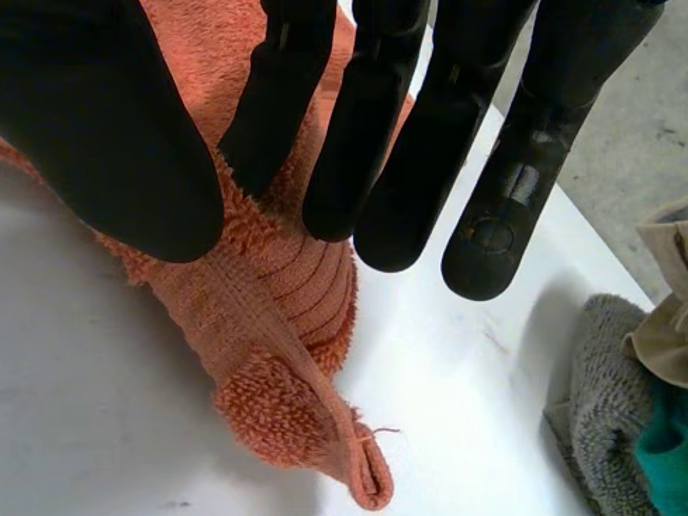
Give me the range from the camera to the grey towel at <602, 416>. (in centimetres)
I'd say 23.0 centimetres.
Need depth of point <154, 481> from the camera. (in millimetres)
Approximately 124 millimetres.
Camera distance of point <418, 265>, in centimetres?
Roughly 27.3 centimetres.
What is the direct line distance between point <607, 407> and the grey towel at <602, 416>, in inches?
Close to 0.2 inches.
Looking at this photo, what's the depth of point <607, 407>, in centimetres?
Depth: 23.2 centimetres.
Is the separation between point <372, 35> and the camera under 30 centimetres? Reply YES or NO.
YES
